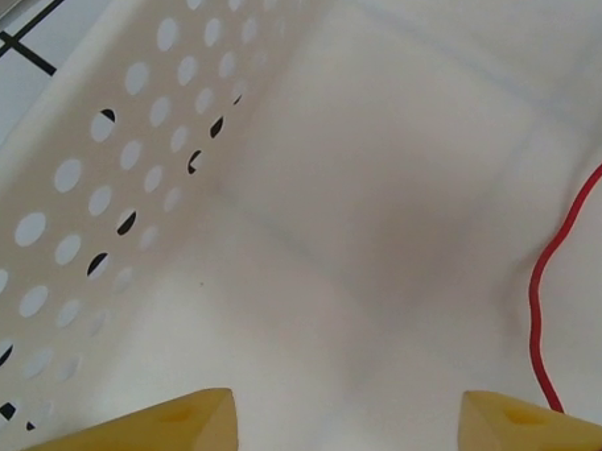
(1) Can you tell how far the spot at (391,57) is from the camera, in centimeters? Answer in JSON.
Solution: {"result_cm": 20.5}
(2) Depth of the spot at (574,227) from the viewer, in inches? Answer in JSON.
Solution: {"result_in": 6.9}
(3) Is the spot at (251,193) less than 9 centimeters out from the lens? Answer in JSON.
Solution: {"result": false}
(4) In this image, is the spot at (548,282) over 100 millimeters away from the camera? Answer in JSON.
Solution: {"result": true}
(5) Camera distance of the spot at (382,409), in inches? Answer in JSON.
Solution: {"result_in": 6.4}
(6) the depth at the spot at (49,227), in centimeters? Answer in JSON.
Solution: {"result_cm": 12.5}
